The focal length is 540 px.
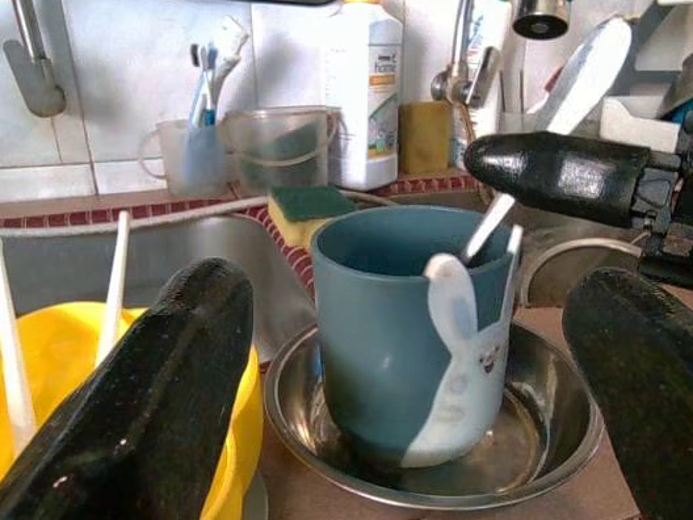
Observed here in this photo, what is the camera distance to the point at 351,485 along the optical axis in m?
0.185

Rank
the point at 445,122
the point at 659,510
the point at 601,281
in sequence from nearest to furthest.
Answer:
the point at 659,510 < the point at 601,281 < the point at 445,122

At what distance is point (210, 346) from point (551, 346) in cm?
22.3

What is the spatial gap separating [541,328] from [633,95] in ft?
1.955

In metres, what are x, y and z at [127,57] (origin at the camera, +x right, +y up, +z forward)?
(-0.236, 0.220, 0.575)

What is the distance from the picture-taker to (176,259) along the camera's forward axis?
22.72 inches

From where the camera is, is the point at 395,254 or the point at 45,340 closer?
the point at 45,340

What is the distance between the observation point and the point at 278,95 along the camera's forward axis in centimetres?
64.5

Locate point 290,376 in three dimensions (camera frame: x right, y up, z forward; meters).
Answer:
(-0.026, -0.055, 0.250)

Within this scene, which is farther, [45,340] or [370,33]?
[370,33]

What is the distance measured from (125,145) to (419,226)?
0.464 m

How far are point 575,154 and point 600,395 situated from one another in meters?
0.119

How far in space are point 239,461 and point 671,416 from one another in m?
0.121

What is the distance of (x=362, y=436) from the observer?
0.221m

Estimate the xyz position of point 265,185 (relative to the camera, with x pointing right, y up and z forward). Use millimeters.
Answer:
(-84, 77, 553)

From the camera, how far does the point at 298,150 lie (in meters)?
0.551

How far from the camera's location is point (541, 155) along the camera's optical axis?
0.189 metres

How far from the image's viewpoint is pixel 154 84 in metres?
0.594

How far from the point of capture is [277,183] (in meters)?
0.548

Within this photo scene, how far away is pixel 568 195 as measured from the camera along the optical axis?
0.185m

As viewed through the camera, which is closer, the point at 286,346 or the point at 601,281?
the point at 601,281

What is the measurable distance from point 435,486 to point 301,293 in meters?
0.240

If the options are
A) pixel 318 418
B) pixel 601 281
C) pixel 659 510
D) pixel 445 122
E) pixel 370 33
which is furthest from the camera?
pixel 445 122
